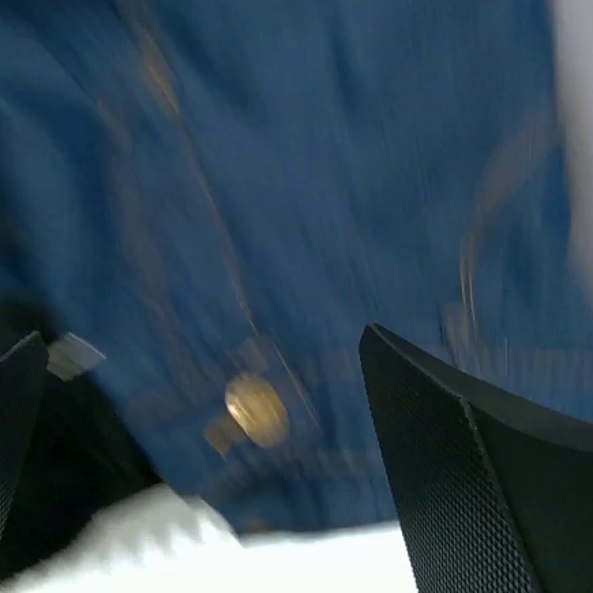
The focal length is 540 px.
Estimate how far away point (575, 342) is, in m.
0.22
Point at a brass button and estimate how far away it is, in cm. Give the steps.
Pixel: (254, 405)
Endpoints: (234, 380), (284, 441)
Size in pixels = sqrt((284 - 234)^2 + (441 - 380)^2) = 79 px
True size ≈ 3.3 cm
Depth = focal length * true size / size in pixels = 540 * 3.3 / 79 = 22.6 cm
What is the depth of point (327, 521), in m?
0.20
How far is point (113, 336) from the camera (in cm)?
22.5
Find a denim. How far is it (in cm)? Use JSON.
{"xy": [0, 105], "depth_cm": 22.5}
